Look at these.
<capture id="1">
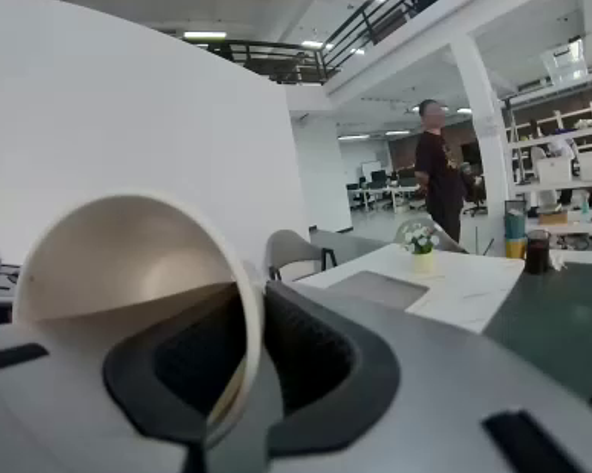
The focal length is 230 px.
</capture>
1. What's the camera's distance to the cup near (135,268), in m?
0.11 metres.
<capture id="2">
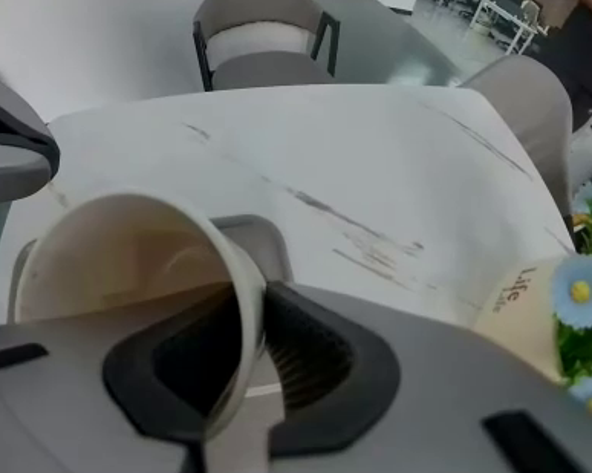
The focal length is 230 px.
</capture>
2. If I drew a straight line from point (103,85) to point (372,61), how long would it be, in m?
2.15 metres.
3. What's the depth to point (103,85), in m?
0.72 metres.
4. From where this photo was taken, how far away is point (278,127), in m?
0.23 metres.
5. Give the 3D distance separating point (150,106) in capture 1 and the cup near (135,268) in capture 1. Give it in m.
1.69 metres.
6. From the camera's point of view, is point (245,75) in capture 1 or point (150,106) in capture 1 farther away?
Point (245,75) in capture 1.
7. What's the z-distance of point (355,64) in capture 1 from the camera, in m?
2.88 metres.
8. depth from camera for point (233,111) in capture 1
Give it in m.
1.55 metres.
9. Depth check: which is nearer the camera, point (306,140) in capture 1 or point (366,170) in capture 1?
Point (306,140) in capture 1.
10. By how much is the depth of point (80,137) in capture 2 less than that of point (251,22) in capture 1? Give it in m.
4.39 metres.
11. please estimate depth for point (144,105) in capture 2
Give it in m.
0.21 metres.
